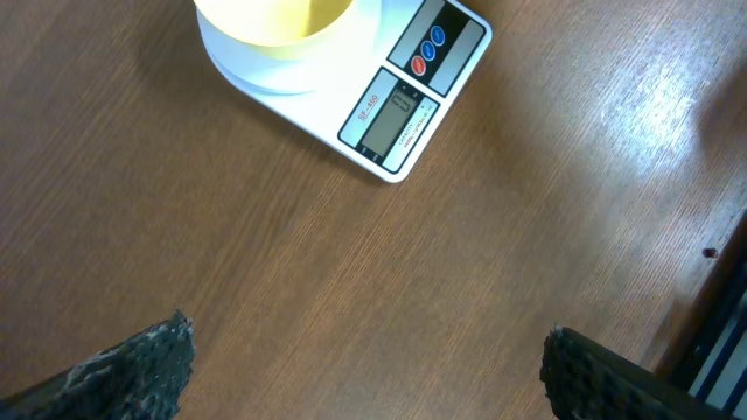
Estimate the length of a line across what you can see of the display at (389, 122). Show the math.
Real size ≈ 5.1 cm
Endpoints: (372, 150), (406, 95)
Size in the image = √((406 - 372)² + (150 - 95)²) = 65 px
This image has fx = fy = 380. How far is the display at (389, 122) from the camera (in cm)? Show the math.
Distance from the camera = focal length × real size / size in the image = 380 × 5.1 / 65 = 29.8 cm
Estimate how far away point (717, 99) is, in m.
0.309
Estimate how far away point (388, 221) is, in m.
0.308
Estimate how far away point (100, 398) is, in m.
0.064
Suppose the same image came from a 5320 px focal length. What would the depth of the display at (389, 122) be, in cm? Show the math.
Distance from the camera = focal length × real size / size in the image = 5320 × 5.1 / 65 = 417.4 cm
